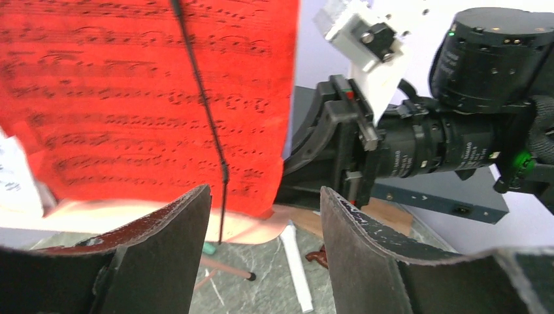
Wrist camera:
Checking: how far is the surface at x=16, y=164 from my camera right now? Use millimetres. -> 229
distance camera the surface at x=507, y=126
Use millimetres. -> 205
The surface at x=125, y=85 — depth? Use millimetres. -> 190
